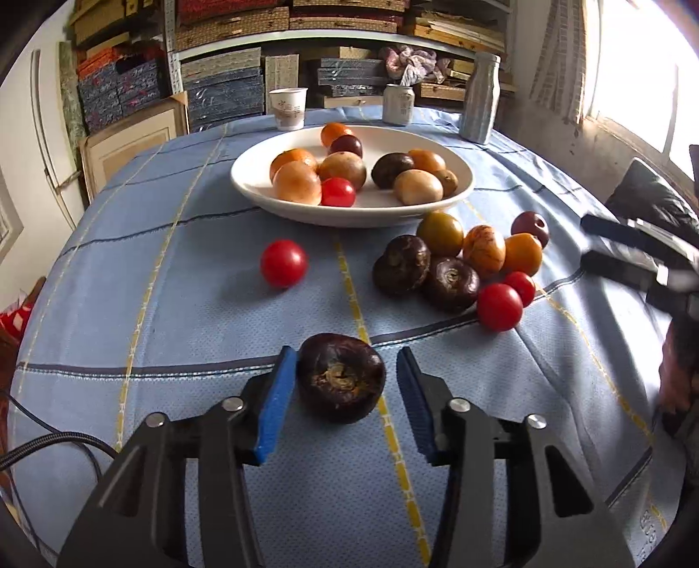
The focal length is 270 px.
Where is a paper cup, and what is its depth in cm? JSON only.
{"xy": [288, 108], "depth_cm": 41.2}
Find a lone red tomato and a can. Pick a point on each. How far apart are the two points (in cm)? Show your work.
Lone red tomato: pixel (284, 263), depth ≈ 16.1 cm
Can: pixel (397, 104), depth ≈ 45.2 cm
Offset in the image plane ≈ 39.0 cm
Depth offset = 45.2 − 16.1 = 29.1 cm
Total distance = √(offset in the image plane² + depth offset²) = √(39.0² + 29.1²) = 48.7 cm
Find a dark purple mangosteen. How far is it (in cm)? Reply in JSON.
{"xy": [341, 378], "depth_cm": 11.2}
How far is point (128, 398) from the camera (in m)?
0.116
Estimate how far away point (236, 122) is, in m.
0.494
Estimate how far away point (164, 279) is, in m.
0.184
